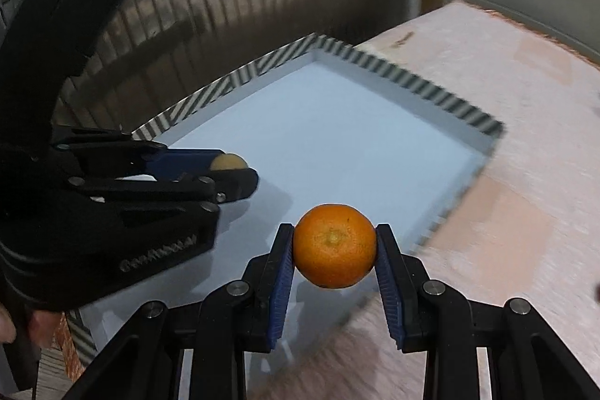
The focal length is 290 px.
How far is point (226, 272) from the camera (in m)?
0.17
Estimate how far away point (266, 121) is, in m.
0.26
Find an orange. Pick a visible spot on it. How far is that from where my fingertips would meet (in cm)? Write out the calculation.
Where the fingertips would meet: pixel (330, 238), depth ~ 12.9 cm
Orange: pixel (333, 238), depth ~ 10.3 cm
Forward = object depth - fingertip depth = 10.3 - 12.9 = -2.6 cm
Right of the fingertips ~ 0.1 cm
Down from the fingertips ~ -0.7 cm
Total distance = sqrt(forward**2 + right**2 + down**2) = sqrt((-2.6)**2 + 0.1**2 + (-0.7)**2) = 2.7 cm
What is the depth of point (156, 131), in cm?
23.1
